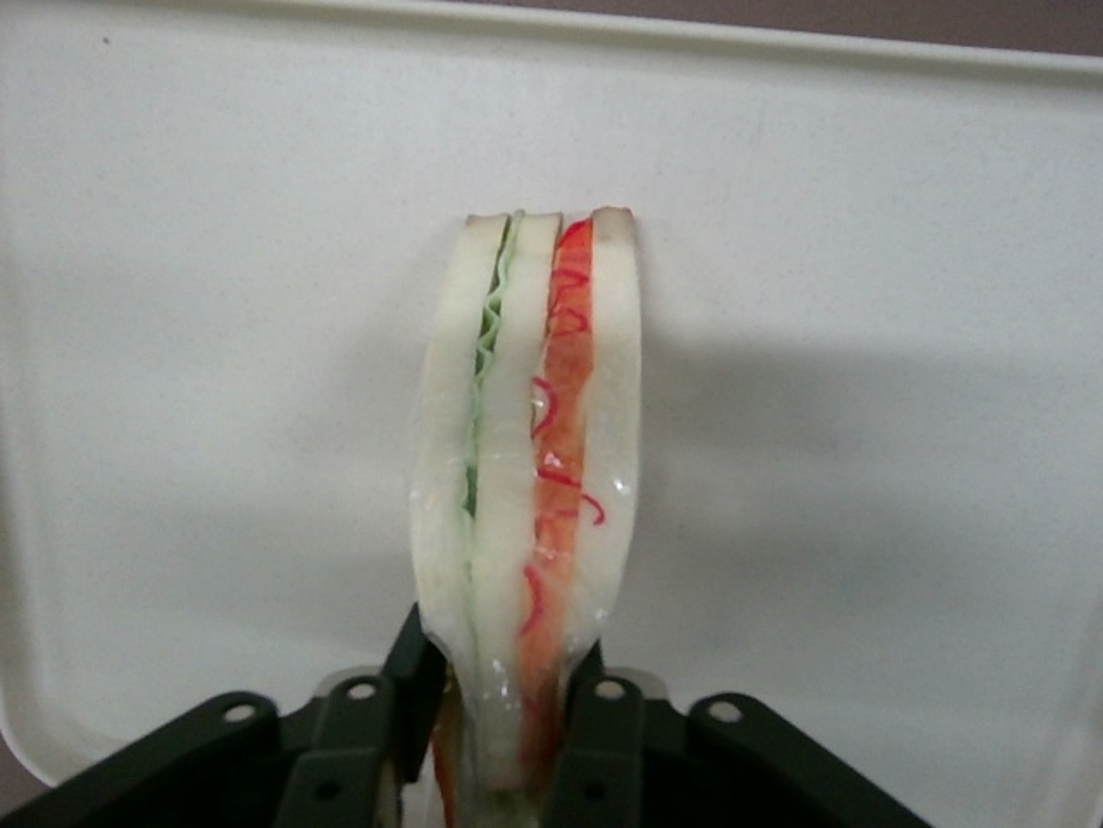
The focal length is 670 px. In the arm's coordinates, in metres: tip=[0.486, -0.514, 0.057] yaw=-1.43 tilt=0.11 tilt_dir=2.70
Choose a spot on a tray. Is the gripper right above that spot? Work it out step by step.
Tray: at (238, 181)
Where the gripper would land: (506, 637)
Offset right in the picture ≈ -0.080 m
Offset up in the picture ≈ 0.110 m
Picture right, in the arm's axes = (cos(yaw), sin(yaw)) = (cos(-1.43), sin(-1.43)) = (0.140, -0.990)
Picture up, in the arm's axes = (-sin(yaw), cos(yaw)) = (0.990, 0.140)
Move = offset right × picture right + offset up × picture up = -0.080 × (0.140, -0.990) + 0.110 × (0.990, 0.140) = (0.098, 0.095) m
New position = tip + move = (0.486, -0.514) + (0.098, 0.095) = (0.584, -0.419) m
Distance to move = √(0.098² + 0.095²) = 0.136 m
Lined up (within 0.02 m)? 0.136 ≥ 0.02, so no
